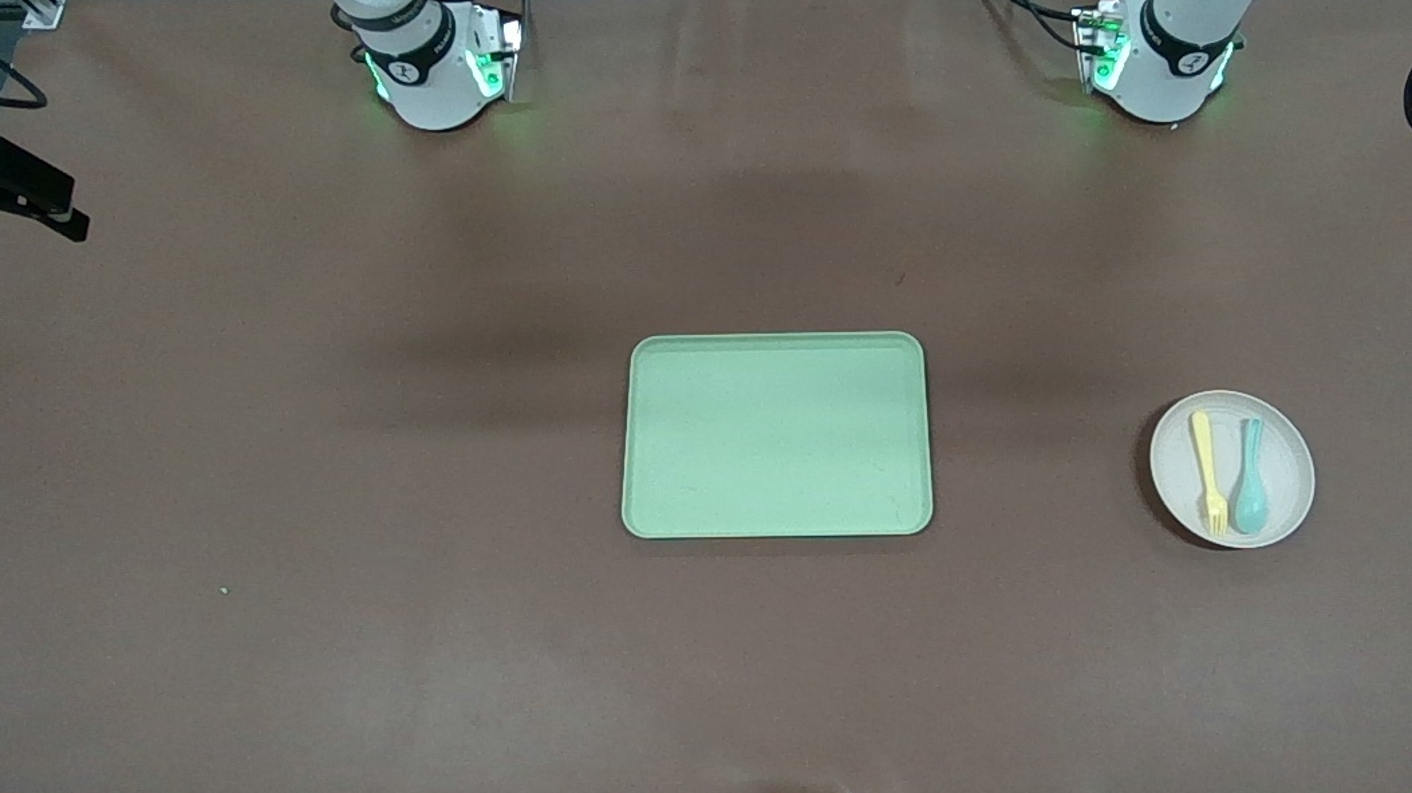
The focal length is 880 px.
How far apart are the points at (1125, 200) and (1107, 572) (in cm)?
52.8
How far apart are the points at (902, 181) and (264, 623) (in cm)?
99.7
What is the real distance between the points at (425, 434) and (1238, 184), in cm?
116.3
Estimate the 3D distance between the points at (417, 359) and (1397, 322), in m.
1.307
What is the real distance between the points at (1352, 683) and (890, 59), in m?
1.018
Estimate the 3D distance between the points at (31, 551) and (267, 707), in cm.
37.2
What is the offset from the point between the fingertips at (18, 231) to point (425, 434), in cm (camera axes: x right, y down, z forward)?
10.5, 17.5, 47.9
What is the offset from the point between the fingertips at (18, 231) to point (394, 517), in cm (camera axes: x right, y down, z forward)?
8.3, 27.7, 44.1
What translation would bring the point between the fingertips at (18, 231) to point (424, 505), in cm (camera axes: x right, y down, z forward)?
11.7, 26.2, 44.6
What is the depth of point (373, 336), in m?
1.189
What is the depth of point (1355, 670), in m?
1.014
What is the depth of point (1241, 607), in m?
1.040
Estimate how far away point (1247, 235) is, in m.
1.219
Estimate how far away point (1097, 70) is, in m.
1.306
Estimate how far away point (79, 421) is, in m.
1.150
